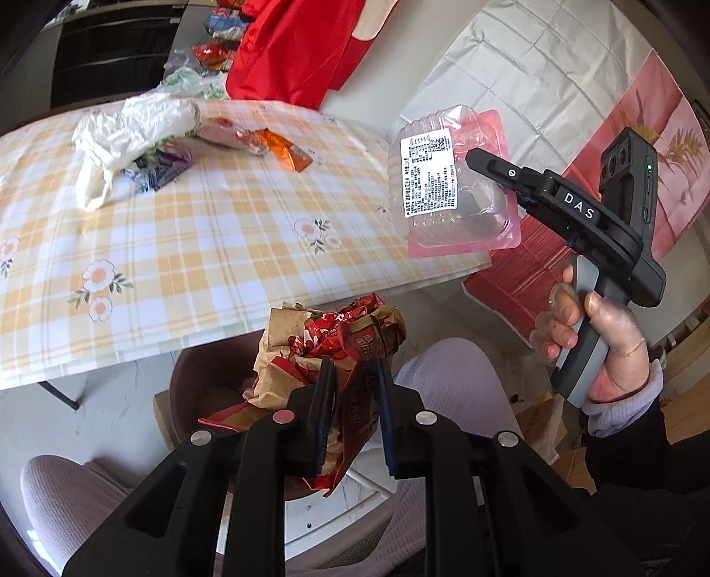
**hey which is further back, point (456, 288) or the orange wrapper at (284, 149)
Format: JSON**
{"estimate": "point (456, 288)"}

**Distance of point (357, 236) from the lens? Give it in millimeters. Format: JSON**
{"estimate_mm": 403}

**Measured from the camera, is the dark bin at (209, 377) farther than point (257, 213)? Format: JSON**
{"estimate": true}

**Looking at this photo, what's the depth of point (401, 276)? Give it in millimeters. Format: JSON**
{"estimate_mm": 402}

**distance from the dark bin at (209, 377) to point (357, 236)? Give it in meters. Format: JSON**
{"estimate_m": 0.324}

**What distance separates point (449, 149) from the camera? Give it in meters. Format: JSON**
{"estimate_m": 0.199}

